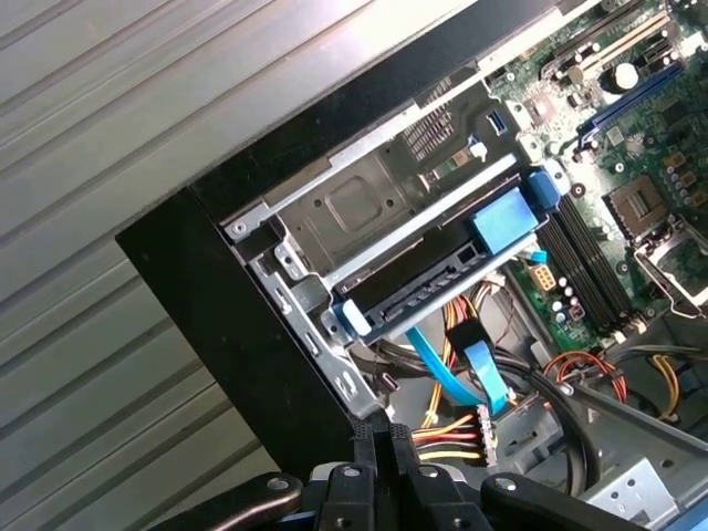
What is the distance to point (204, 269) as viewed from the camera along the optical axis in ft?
0.56

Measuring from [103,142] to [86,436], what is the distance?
22.8cm

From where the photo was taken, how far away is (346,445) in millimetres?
178

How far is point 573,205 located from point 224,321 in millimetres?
290

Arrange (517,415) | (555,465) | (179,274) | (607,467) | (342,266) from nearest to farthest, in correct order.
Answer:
1. (179,274)
2. (342,266)
3. (607,467)
4. (517,415)
5. (555,465)

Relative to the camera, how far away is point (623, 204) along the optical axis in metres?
0.35

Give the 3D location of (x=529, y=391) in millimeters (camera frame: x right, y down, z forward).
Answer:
(132, 90, 328)

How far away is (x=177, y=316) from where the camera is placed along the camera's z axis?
0.560ft

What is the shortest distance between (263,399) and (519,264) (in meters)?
0.24

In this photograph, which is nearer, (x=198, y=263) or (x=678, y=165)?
(x=198, y=263)

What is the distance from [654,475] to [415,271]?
0.491 feet

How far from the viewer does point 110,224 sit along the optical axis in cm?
33.4

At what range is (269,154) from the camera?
6.74 inches

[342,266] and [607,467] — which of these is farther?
[607,467]

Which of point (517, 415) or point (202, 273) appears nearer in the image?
point (202, 273)

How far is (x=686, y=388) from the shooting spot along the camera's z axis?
37.3 cm

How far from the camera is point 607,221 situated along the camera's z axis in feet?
1.16

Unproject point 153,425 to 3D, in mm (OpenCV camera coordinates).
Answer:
(-158, 121, 342)

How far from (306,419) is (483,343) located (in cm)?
8.3

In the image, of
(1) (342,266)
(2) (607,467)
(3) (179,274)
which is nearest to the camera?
(3) (179,274)

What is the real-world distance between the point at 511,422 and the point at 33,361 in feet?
1.18

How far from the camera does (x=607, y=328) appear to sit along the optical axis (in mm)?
346

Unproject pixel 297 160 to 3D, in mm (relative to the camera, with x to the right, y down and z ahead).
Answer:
(-22, -44, 172)
